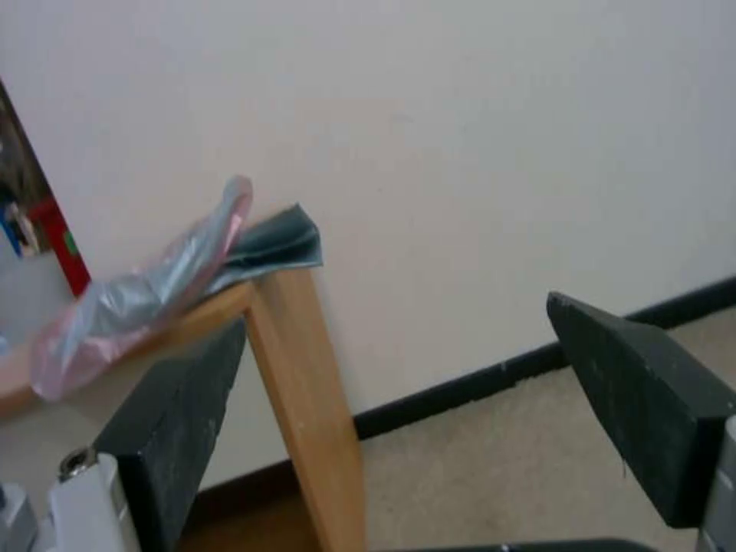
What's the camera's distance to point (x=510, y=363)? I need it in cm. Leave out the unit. 85.1
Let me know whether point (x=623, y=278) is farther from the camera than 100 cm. no
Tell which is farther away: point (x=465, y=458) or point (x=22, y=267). point (x=22, y=267)
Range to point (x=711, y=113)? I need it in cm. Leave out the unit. 70.4
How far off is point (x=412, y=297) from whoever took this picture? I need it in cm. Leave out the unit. 78.2
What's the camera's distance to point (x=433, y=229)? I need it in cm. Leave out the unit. 74.1
